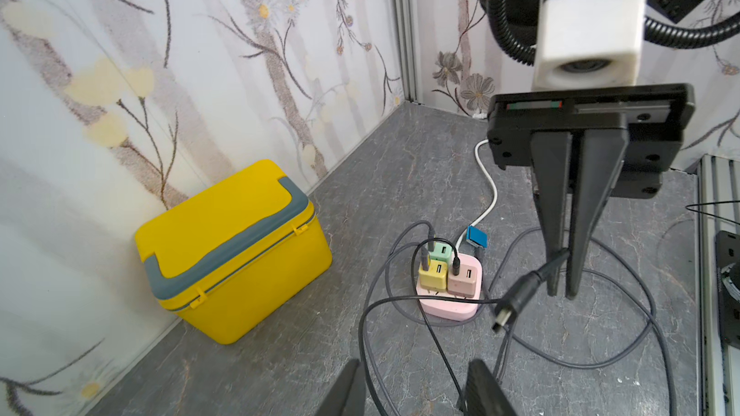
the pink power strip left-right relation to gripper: Right
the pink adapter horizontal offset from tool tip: 8 cm to the right
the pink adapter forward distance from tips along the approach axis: 28 cm
